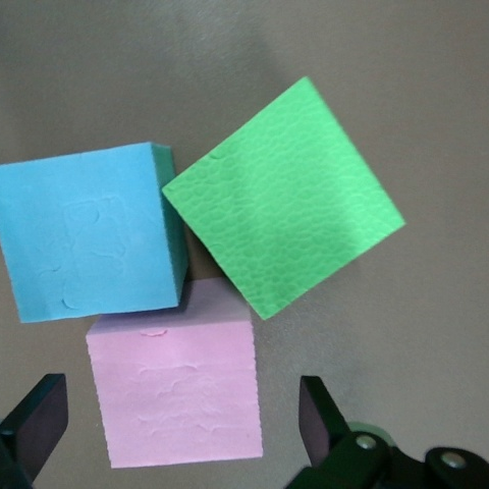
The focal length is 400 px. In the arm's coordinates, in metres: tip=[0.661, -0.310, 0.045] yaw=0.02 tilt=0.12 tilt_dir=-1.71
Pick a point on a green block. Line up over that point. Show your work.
Green block: pixel (284, 203)
Spot straight below the gripper: (183, 397)
Offset right in the picture ≈ 0.038 m
Offset up in the picture ≈ 0.082 m
Picture right, in the arm's axes = (cos(yaw), sin(yaw)) = (cos(0.02), sin(0.02)) = (1.000, 0.020)
Picture up, in the arm's axes = (-sin(yaw), cos(yaw)) = (-0.020, 1.000)
Move = offset right * picture right + offset up * picture up = 0.038 * (1.000, 0.020) + 0.082 * (-0.020, 1.000) = (0.036, 0.083) m
Goal = tip + move = (0.661, -0.310) + (0.036, 0.083) = (0.697, -0.227) m
Distance to move = sqrt(0.036^2 + 0.083^2) = 0.090 m
Already lined up (within 0.02 m)? 0.090 >= 0.02, so no
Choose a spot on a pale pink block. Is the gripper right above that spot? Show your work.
Pale pink block: pixel (176, 374)
Spot straight below the gripper: (183, 397)
Offset right in the picture ≈ -0.002 m
Offset up in the picture ≈ 0.016 m
Picture right, in the arm's axes = (cos(yaw), sin(yaw)) = (cos(0.02), sin(0.02)) = (1.000, 0.020)
Picture up, in the arm's axes = (-sin(yaw), cos(yaw)) = (-0.020, 1.000)
Move = offset right * picture right + offset up * picture up = -0.002 * (1.000, 0.020) + 0.016 * (-0.020, 1.000) = (-0.002, 0.016) m
Goal = tip + move = (0.661, -0.310) + (-0.002, 0.016) = (0.659, -0.294) m
Distance to move = sqrt((-0.002)^2 + 0.016^2) = 0.016 m
Lined up (within 0.02 m)? 0.016 < 0.02, so yes
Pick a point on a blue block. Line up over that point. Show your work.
Blue block: pixel (90, 231)
Spot straight below the gripper: (183, 397)
Offset right in the picture ≈ -0.031 m
Offset up in the picture ≈ 0.073 m
Picture right, in the arm's axes = (cos(yaw), sin(yaw)) = (cos(0.02), sin(0.02)) = (1.000, 0.020)
Picture up, in the arm's axes = (-sin(yaw), cos(yaw)) = (-0.020, 1.000)
Move = offset right * picture right + offset up * picture up = -0.031 * (1.000, 0.020) + 0.073 * (-0.020, 1.000) = (-0.032, 0.072) m
Goal = tip + move = (0.661, -0.310) + (-0.032, 0.072) = (0.629, -0.238) m
Distance to move = sqrt((-0.032)^2 + 0.072^2) = 0.079 m
Already lined up (within 0.02 m)? 0.079 >= 0.02, so no
